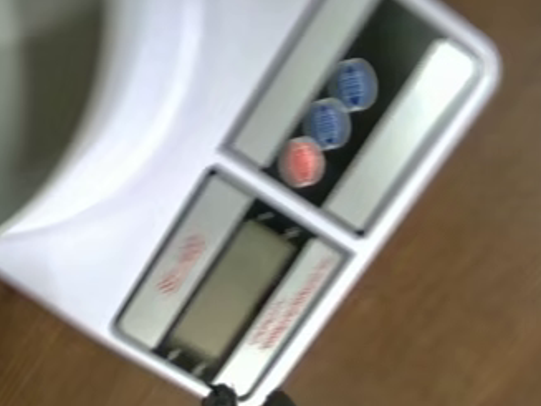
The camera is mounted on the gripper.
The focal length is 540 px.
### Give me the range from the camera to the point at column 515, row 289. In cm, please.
approximately 19.6 centimeters

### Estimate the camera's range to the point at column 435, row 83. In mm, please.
approximately 172 millimeters

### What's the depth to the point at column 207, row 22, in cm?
approximately 16.5 centimeters

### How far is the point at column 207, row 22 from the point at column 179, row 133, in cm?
approximately 3.5 centimeters

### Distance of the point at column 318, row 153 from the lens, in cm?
approximately 17.5 centimeters

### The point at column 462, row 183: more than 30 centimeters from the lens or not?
no

